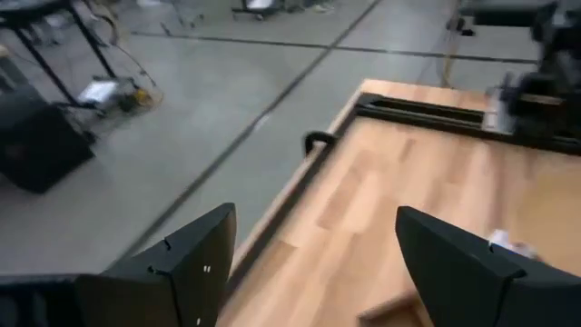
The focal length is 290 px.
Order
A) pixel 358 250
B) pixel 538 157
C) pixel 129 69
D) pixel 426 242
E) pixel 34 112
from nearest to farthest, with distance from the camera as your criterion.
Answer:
pixel 426 242 → pixel 358 250 → pixel 538 157 → pixel 34 112 → pixel 129 69

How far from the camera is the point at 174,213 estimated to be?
1832 mm

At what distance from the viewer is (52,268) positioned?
1.69 meters

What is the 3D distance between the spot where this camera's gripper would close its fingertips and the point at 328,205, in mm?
455

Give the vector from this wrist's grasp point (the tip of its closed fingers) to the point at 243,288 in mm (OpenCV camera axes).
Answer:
(-89, 176, 359)

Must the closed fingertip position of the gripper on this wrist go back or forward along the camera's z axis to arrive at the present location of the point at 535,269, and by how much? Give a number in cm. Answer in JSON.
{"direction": "back", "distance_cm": 4.7}

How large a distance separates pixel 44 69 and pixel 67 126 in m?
0.92

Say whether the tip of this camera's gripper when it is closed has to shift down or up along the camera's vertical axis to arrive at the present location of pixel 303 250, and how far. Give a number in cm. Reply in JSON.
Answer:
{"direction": "down", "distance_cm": 12.4}

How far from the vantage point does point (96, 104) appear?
2907 millimetres

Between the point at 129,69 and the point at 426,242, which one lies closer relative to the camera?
the point at 426,242

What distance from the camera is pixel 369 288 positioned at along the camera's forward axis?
0.43 metres

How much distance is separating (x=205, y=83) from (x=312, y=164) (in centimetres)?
279.3

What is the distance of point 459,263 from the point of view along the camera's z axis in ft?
0.24

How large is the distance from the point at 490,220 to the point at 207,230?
1.751 feet

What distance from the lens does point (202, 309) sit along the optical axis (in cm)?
7.8

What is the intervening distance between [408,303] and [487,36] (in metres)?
3.33

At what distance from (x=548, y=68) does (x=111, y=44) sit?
3.48 m

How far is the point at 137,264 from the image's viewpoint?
62mm

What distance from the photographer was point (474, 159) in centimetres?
57.6

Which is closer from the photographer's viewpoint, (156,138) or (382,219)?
(382,219)

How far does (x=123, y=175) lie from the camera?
220.7 centimetres

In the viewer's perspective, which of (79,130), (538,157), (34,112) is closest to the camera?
(538,157)

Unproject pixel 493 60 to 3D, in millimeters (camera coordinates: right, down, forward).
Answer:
(1727, -911, 2505)

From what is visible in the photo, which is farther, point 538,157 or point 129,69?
point 129,69

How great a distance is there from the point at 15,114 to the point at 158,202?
1237mm

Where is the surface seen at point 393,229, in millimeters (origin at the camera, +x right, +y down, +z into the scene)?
(171, 107, 499)

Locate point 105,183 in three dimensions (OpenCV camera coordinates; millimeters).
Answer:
(-1403, 126, 2187)
